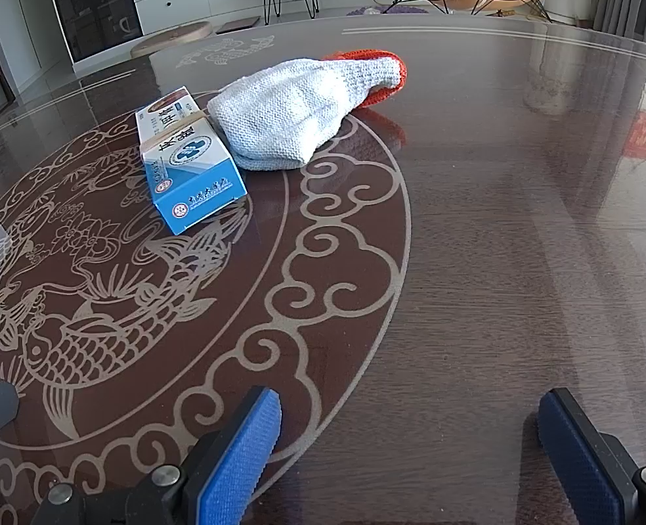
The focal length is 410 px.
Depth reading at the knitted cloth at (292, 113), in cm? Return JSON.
{"estimate_cm": 19.3}
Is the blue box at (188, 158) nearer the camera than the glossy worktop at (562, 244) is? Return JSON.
{"estimate": false}
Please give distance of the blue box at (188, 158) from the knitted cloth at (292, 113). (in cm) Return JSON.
{"estimate_cm": 5.6}
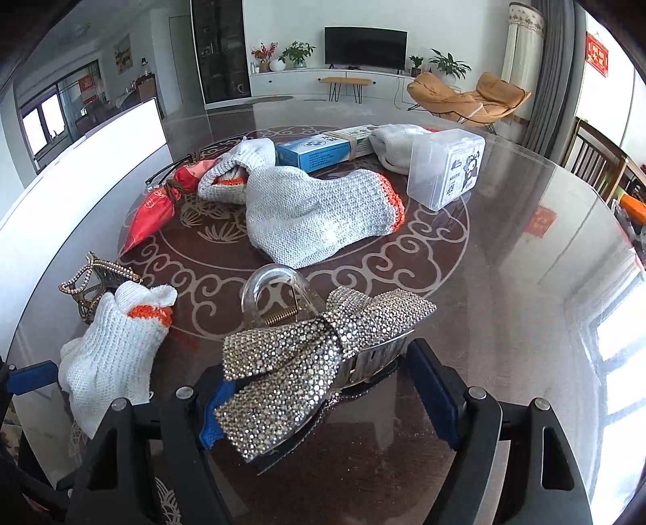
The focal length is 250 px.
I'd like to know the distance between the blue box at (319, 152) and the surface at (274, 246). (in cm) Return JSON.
{"estimate_cm": 12.5}
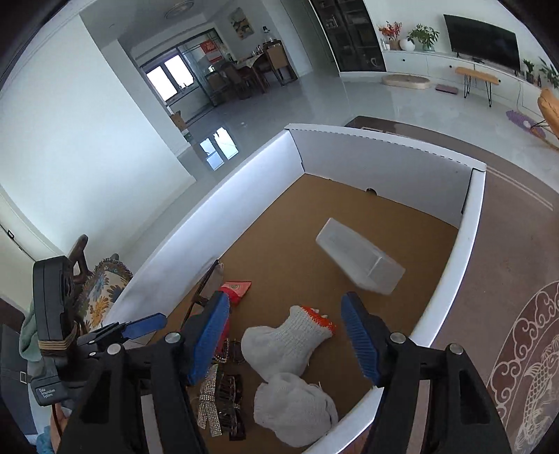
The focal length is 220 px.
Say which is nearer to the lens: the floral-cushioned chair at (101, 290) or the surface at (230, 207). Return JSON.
{"estimate": "surface at (230, 207)"}
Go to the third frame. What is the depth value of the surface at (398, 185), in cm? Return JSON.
{"estimate_cm": 23.5}
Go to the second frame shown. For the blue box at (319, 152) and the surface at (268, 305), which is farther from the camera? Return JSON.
{"estimate": "blue box at (319, 152)"}
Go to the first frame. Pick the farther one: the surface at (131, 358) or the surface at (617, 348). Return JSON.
{"estimate": "surface at (131, 358)"}
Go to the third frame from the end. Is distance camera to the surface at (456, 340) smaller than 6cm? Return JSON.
{"estimate": false}
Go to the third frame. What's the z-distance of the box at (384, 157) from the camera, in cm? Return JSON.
{"estimate_cm": 22.1}
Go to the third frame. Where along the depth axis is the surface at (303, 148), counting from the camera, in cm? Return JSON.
{"estimate_cm": 32.7}
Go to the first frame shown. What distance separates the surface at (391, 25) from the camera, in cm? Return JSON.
{"estimate_cm": 37.2}
